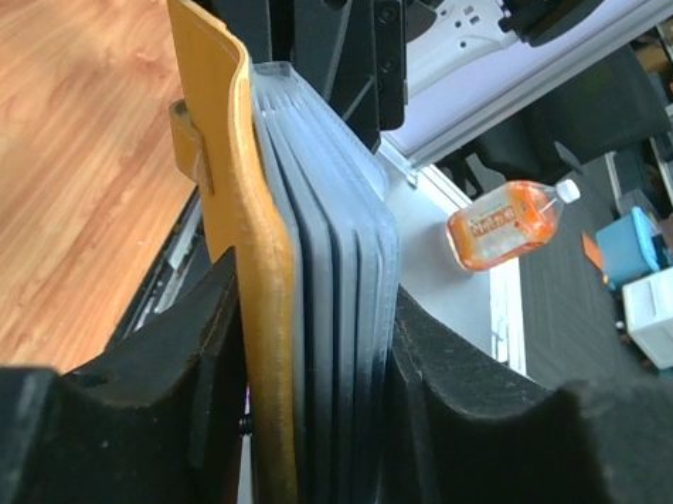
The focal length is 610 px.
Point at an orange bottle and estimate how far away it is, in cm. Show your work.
Position in the image: (503, 227)
Opposite edges: (453, 249), (576, 187)
Span in the image = sqrt((576 - 453)**2 + (249 - 187)**2) = 138 px
Real span ~ 20.1 cm
Depth = focal length * real span / span in the image = 610 * 20.1 / 138 = 88.8 cm
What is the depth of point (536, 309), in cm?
310.3
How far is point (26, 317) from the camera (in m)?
0.466
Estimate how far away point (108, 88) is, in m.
0.634
